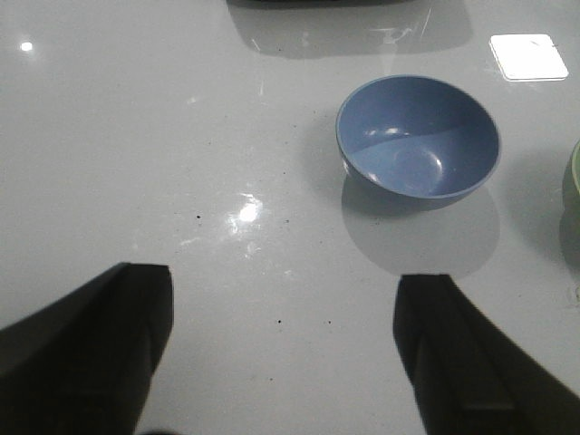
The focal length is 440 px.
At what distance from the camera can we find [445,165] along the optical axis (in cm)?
40.9

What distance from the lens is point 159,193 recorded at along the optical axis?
39.9cm

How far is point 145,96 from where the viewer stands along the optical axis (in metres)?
0.466

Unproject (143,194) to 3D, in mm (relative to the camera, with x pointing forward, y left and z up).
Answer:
(398, 131, 3)

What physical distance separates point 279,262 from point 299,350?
7.1 cm

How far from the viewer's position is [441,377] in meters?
0.078

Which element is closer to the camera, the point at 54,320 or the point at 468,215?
the point at 54,320

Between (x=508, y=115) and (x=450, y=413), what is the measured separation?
446 millimetres

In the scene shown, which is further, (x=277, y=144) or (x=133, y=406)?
(x=277, y=144)

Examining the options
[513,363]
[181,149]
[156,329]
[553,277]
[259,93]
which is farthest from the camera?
[259,93]

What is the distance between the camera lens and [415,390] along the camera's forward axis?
0.093m

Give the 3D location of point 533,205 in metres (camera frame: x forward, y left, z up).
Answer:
(0.396, -0.214, -0.007)

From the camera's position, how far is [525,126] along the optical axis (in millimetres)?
448

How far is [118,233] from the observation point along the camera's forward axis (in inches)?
14.82

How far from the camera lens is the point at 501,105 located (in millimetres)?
464

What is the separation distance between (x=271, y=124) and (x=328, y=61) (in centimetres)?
11.5

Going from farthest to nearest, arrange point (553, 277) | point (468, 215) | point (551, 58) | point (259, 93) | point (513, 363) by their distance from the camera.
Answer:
point (551, 58) → point (259, 93) → point (468, 215) → point (553, 277) → point (513, 363)

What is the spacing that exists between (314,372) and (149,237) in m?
0.172

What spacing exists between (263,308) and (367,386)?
93 millimetres

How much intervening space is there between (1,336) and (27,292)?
313mm

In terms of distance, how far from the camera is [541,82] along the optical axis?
1.588 feet

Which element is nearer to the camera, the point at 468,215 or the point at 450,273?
the point at 450,273

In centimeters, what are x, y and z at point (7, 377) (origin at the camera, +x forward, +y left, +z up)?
(6.8, 4.3, -2.7)
